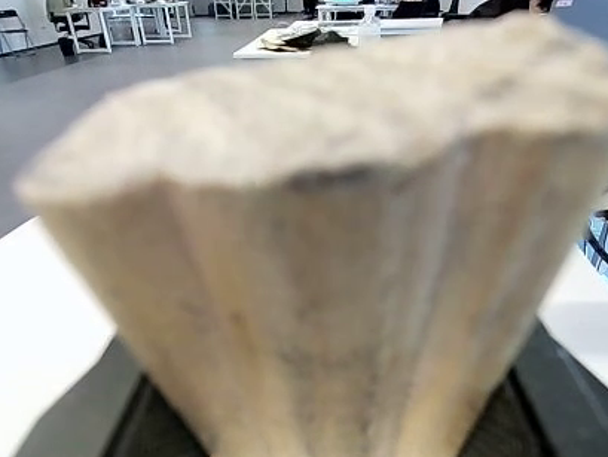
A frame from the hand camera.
What's the distance to point (531, 313) from the camera position? Looks like 5.5 centimeters.
How much distance separates the camera from point (470, 417)? Maybe 6.3 centimeters.
Let me check the distance from point (543, 146) to point (574, 243). approx 1.4 centimeters
I'd like the distance from the camera to point (415, 408). Maybe 6.0 centimeters.
Estimate how far point (330, 307) lies from point (474, 286) in the physical scene. It's about 1.6 centimeters.
3 centimeters: is point (330, 307) farther than that from the camera? Reply YES or NO. YES
If I drew a straight line from point (531, 313) to point (415, 408), how long would it be? That's roughly 2.0 centimeters.
